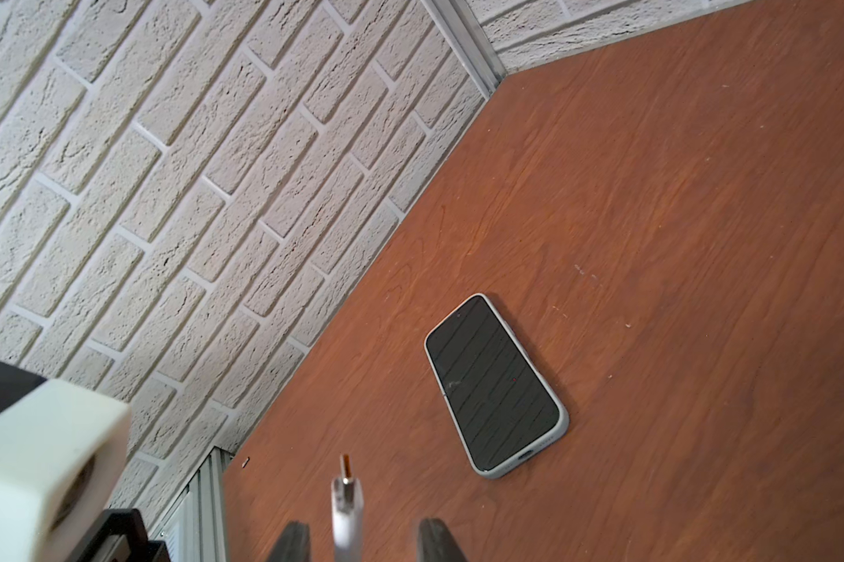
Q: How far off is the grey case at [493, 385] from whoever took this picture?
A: 12.1 inches
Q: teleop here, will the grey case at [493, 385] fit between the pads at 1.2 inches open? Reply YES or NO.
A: NO
